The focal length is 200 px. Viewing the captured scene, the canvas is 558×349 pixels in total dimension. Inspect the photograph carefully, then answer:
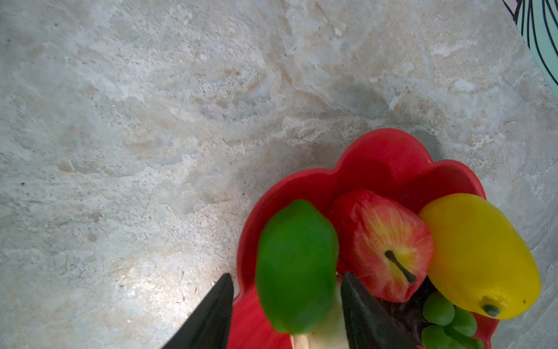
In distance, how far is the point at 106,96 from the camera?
133 mm

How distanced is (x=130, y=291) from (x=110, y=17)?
17.8 cm

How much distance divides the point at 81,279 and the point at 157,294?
0.153 feet

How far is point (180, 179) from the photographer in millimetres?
146

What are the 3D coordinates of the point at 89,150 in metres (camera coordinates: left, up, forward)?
(0.132, 0.013, 0.130)

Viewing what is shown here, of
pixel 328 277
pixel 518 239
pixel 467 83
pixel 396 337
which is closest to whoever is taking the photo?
pixel 396 337

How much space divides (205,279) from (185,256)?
23 millimetres

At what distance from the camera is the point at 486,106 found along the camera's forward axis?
9.58 inches

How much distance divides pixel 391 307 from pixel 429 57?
0.788 ft

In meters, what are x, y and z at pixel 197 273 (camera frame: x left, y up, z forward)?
(0.069, -0.073, 0.150)

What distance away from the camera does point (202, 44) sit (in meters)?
0.15

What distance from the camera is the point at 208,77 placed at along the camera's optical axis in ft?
0.49

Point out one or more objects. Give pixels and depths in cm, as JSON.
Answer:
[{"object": "blurred lime", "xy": [295, 262], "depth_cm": 9.3}, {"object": "apple", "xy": [383, 244], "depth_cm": 11.9}, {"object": "lemon", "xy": [480, 254], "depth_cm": 11.7}]

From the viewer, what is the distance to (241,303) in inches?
4.49

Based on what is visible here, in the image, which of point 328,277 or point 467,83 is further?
point 467,83

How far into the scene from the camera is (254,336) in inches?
5.13

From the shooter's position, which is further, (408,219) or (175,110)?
(175,110)

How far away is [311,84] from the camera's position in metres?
0.18
